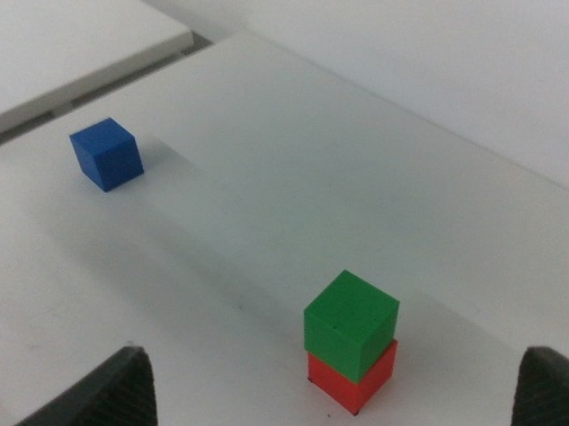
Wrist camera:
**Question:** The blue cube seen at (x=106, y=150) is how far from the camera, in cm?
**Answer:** About 61.9 centimetres

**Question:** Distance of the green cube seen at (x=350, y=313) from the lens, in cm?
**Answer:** About 41.4 centimetres

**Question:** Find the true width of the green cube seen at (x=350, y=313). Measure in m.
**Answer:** About 0.063 metres

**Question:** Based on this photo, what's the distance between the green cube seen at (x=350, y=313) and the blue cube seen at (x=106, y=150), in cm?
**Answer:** About 34.5 centimetres

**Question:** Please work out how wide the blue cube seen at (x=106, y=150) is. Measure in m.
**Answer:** About 0.065 metres

